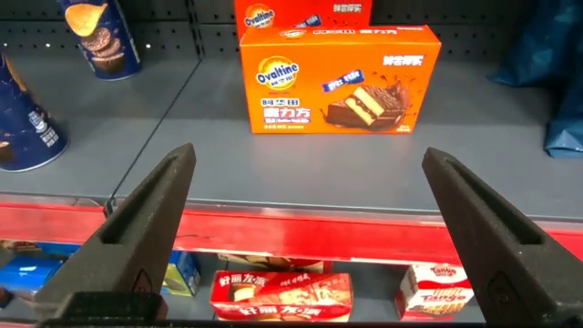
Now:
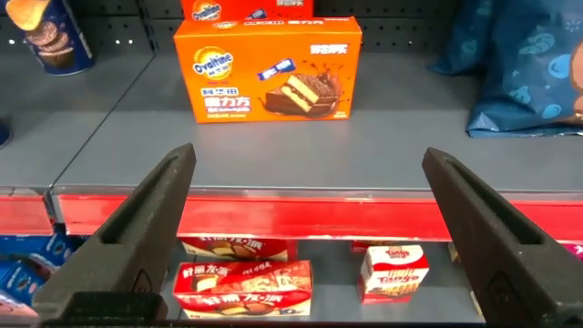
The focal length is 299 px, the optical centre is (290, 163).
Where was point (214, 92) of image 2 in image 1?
[274, 102]
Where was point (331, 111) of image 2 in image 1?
[394, 125]
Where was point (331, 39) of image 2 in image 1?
[406, 50]
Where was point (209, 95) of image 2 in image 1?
[268, 105]
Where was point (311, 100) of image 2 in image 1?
[375, 113]
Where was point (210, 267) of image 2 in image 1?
[247, 276]
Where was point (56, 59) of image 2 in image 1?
[108, 64]
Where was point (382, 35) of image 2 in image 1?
hidden
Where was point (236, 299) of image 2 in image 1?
[273, 310]
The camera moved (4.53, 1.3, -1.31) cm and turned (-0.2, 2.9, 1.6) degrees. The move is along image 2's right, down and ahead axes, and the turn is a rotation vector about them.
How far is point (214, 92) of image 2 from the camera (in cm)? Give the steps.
Match in image 1: (274, 102)
Lens distortion: small
With the camera's turn undone = (274, 102) rotated by (0.2, -2.9, -1.6) degrees = (257, 101)
Disparity in x = 257 − 214 = 43 px
Pixels from centre = 257 − 290 = -33 px
Depth = (focal length × move right − pixels from centre × move ahead) / disparity = (299 × 4.53 − (-33) × (-1.31)) / 43 = (1354.47 − 43.23) / 43 = 1311.24 / 43 = 30.5 cm
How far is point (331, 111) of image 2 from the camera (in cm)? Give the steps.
Match in image 1: (394, 125)
Lens distortion: small
With the camera's turn undone = (394, 125) rotated by (0.2, -2.9, -1.6) degrees = (376, 122)
Disparity in x = 376 − 331 = 45 px
Pixels from centre = 376 − 290 = 86 px
Depth = (focal length × move right − pixels from centre × move ahead) / disparity = (299 × 4.53 − 86 × (-1.31)) / 45 = (1354.47 − (-112.66)) / 45 = 1467.13 / 45 = 32.6 cm
